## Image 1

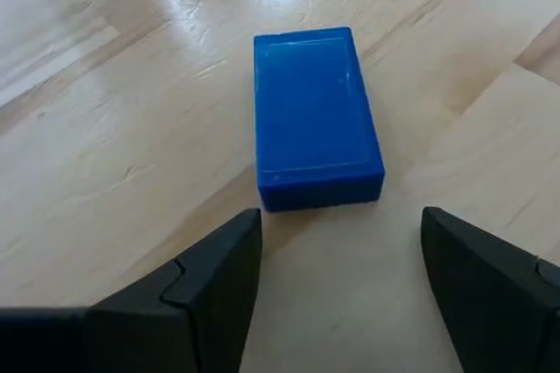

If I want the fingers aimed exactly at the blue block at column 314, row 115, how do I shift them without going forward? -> Left by 0.006m, up by 0.028m
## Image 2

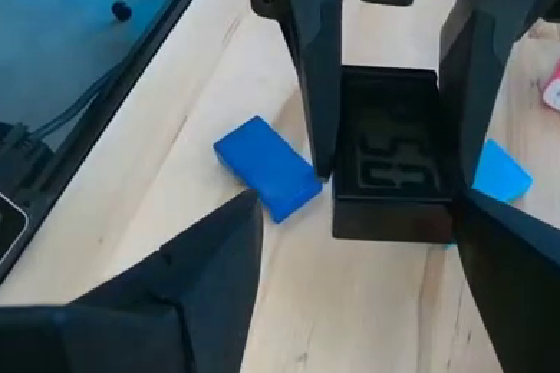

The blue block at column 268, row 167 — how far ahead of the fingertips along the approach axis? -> 0.146m
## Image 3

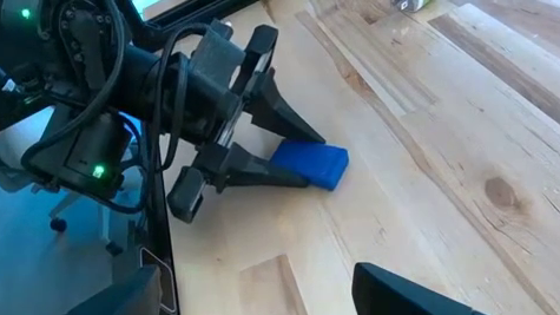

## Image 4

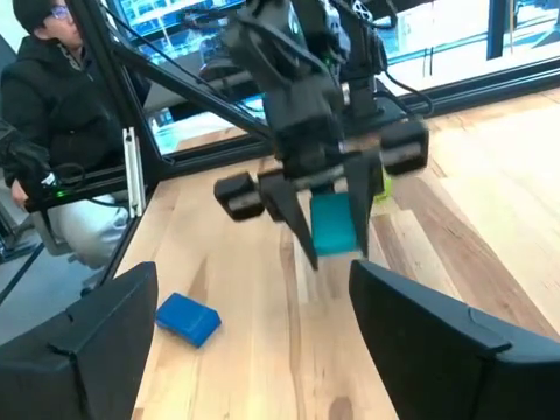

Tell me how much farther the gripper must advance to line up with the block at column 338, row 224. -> 0.187m
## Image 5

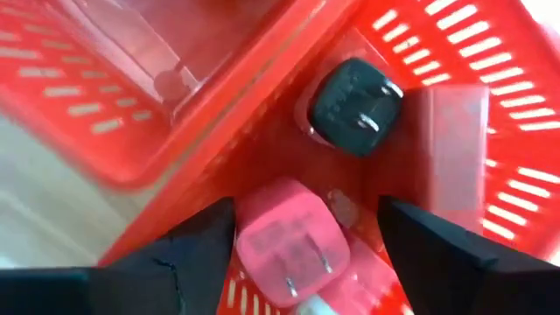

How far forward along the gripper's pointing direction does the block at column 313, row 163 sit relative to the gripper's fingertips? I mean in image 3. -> 0.223m
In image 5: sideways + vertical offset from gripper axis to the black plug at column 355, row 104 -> Right by 0.014m, up by 0.038m
